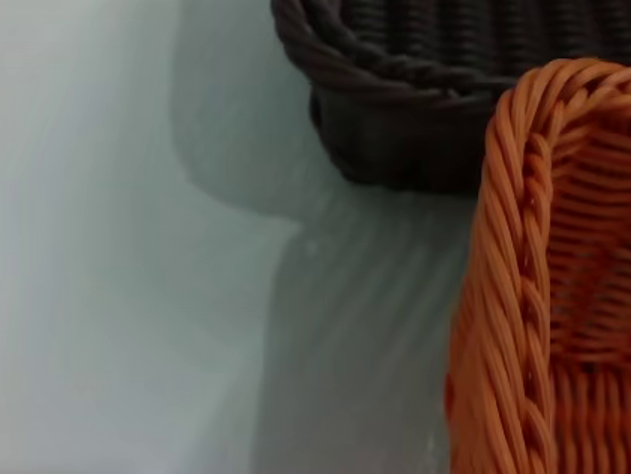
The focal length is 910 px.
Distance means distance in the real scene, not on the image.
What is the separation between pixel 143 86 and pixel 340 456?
214 millimetres

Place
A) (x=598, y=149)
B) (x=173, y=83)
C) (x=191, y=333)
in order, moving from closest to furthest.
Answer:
(x=598, y=149) < (x=191, y=333) < (x=173, y=83)

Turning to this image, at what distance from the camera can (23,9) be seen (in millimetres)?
476

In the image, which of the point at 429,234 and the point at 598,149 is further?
the point at 429,234

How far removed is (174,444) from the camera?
36.0 cm

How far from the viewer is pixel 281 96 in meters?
0.470

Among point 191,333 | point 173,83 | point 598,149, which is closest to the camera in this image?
point 598,149

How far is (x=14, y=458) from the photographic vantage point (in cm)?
34.8

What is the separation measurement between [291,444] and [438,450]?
0.059 m

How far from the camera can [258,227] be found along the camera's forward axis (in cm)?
42.5

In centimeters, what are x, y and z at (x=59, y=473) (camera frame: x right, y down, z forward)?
(-9.9, 9.1, 34.7)

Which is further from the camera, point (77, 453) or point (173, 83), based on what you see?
point (173, 83)

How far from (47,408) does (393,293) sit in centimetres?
15.8

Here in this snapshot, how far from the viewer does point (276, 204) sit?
433 millimetres

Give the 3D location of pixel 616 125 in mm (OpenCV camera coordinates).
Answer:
(102, -38, 323)

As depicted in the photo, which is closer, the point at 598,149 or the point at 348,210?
the point at 598,149

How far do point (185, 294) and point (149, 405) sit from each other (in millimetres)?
55

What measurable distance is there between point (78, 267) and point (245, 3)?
185 mm

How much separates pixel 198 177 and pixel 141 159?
2.9 centimetres

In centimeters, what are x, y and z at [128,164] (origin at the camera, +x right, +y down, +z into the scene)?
(-9.0, -3.5, 43.5)

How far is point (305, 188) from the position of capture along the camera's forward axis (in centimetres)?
44.1

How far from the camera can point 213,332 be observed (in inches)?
15.42

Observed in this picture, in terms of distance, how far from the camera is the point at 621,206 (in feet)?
1.126
